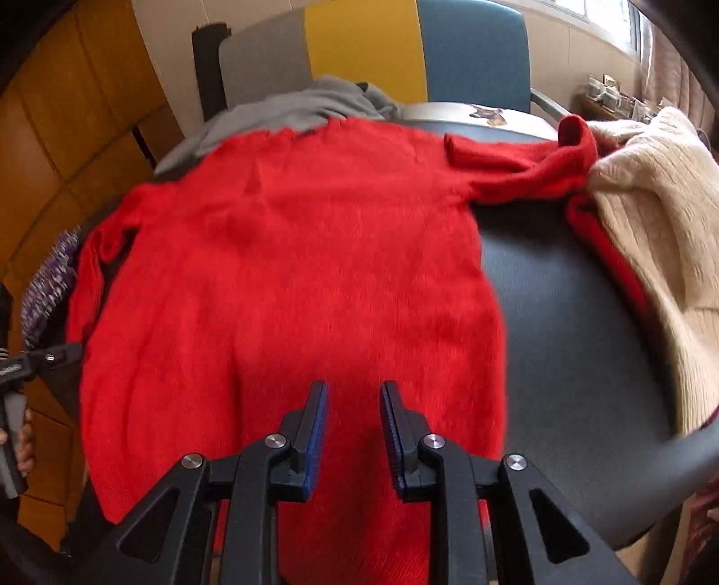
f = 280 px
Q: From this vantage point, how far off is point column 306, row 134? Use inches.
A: 14.2 inches
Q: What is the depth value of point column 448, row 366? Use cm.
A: 14.0 centimeters
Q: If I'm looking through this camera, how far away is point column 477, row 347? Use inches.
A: 5.6 inches
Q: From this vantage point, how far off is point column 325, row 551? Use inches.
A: 3.8 inches
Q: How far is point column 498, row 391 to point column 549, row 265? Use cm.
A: 14.5 centimeters
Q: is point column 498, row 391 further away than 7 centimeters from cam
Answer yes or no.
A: yes
